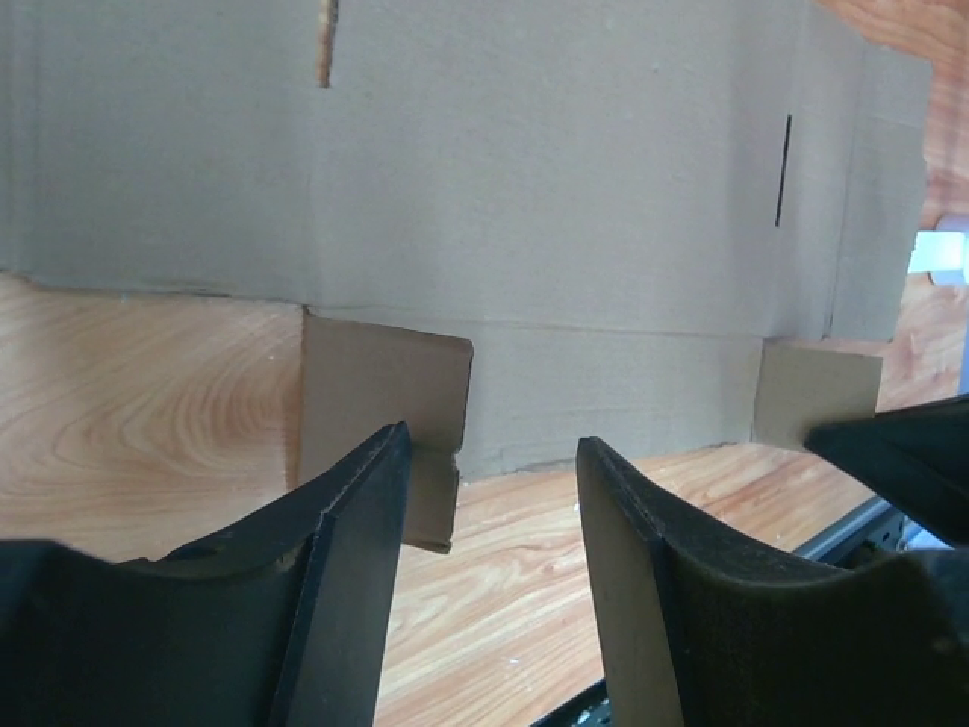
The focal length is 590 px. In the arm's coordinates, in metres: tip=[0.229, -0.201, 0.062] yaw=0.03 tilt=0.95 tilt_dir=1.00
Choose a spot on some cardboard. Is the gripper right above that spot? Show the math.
Cardboard: pixel (624, 193)
Going straight down, the gripper lands at: (451, 428)
Error right in the picture ≈ 0.108 m
Error up in the picture ≈ 0.079 m
Picture right, in the arm's axes = (cos(yaw), sin(yaw)) = (cos(0.03), sin(0.03)) = (1.000, 0.030)
Picture up, in the arm's axes = (-sin(yaw), cos(yaw)) = (-0.030, 1.000)
Move = error right × picture right + error up × picture up = 0.108 × (1.000, 0.030) + 0.079 × (-0.030, 1.000) = (0.106, 0.082) m
Target = tip + move = (0.229, -0.201) + (0.106, 0.082) = (0.335, -0.119) m
Length of the move = √(0.106² + 0.082²) = 0.134 m
Lined up (within 0.02 m)? 0.134 ≥ 0.02, so no
